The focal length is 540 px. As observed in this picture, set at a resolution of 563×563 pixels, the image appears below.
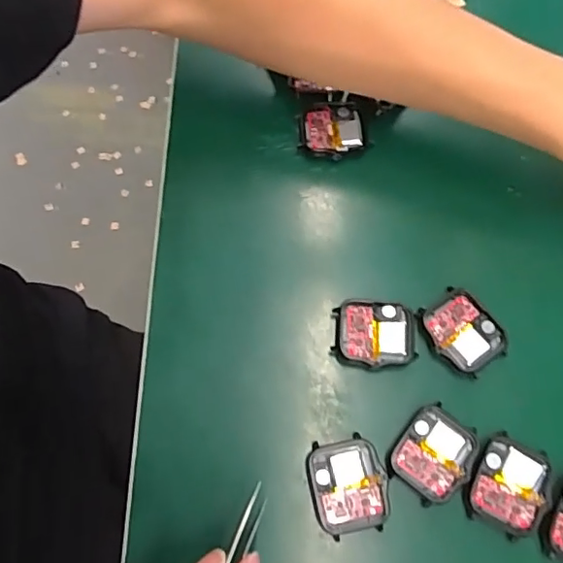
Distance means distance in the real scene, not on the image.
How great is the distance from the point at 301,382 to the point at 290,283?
6.0cm

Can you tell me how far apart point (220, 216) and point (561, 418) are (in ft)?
0.760

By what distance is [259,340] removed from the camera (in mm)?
321

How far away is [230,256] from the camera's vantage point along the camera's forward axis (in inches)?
13.39

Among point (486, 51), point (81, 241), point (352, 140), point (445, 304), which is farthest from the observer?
point (81, 241)

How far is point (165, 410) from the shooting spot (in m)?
0.307

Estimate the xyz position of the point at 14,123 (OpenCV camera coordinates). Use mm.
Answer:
(-598, -353, 1216)

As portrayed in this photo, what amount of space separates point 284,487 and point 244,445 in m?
0.031

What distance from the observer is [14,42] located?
24.9cm

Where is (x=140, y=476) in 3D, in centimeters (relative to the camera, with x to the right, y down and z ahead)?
(-7.6, 10.5, 29.3)

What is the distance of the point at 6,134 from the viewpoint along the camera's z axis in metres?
1.212

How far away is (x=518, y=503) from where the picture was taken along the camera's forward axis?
0.924ft

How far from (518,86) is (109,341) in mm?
406

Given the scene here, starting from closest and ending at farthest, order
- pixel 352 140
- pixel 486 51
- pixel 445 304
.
pixel 486 51 → pixel 445 304 → pixel 352 140

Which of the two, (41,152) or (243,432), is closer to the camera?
(243,432)

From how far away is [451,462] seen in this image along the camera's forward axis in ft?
0.945

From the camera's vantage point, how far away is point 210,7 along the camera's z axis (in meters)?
0.291

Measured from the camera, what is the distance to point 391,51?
0.284 meters

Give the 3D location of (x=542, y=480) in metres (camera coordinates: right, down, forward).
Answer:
(0.136, 0.104, 0.285)

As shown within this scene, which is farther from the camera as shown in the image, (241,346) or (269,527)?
(241,346)

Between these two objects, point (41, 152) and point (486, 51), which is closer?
point (486, 51)

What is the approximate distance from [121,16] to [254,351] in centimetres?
19.6

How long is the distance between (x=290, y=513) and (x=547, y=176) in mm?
260
